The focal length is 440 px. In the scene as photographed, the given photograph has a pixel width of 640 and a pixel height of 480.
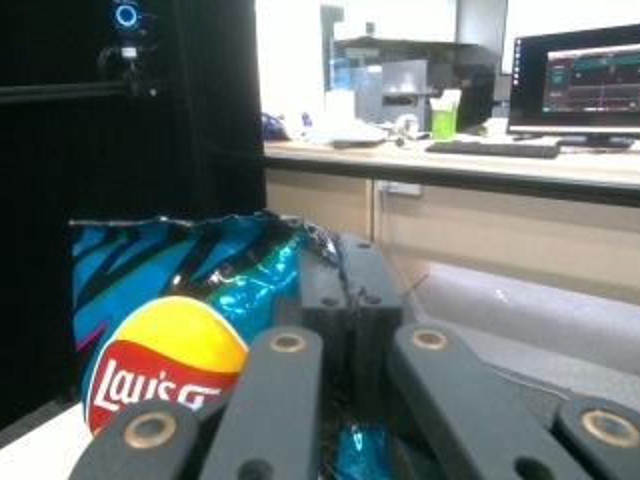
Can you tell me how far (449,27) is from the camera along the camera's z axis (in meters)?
3.682

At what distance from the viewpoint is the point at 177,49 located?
1313mm

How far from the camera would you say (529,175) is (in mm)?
982

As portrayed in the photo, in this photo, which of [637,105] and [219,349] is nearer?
[219,349]

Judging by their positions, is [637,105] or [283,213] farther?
[283,213]

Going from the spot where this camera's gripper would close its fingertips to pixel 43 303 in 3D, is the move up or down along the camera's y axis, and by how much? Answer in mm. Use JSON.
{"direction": "down", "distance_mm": 174}

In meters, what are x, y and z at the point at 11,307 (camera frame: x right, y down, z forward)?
(-0.840, 0.183, 1.126)

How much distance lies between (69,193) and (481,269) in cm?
135.0

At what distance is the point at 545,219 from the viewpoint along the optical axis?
4.535ft

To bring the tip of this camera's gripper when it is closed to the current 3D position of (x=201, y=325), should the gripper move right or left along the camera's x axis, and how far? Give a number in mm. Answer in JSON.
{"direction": "left", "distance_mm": 34}

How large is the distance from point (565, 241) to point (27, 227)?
5.104 ft

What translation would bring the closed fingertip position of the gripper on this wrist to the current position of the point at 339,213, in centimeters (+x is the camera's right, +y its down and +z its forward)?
(7.5, -12.0, 173.6)

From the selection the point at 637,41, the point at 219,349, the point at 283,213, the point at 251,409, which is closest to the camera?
the point at 251,409

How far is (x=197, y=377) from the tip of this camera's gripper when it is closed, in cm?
4.4

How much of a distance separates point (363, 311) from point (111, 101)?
139.8cm

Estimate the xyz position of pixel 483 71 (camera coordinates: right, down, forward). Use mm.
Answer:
(1305, -1361, 3575)

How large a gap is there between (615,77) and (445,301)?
3.546 feet

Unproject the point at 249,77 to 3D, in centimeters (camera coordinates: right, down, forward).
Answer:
(-22.1, -50.4, 133.3)

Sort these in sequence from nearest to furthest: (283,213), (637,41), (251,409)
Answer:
(251,409)
(637,41)
(283,213)

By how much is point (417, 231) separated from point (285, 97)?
891mm

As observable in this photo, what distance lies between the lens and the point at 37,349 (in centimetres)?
120.3

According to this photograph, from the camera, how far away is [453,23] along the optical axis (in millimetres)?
3667

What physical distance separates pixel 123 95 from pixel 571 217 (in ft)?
4.548

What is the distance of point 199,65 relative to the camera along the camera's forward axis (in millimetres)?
1370

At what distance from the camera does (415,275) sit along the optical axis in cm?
214.7

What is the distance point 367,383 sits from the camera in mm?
83

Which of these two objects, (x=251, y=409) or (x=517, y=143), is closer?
(x=251, y=409)
